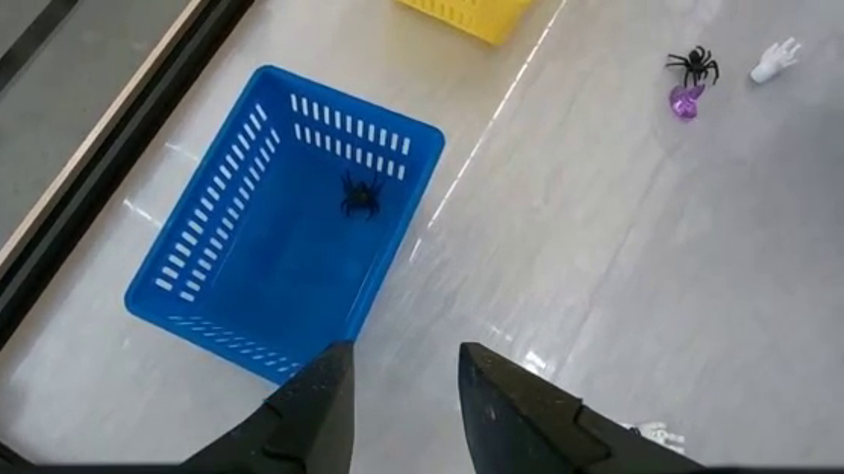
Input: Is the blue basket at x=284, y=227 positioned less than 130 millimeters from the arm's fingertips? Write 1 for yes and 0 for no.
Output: 0
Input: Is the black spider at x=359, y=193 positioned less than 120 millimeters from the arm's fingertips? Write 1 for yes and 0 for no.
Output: 0
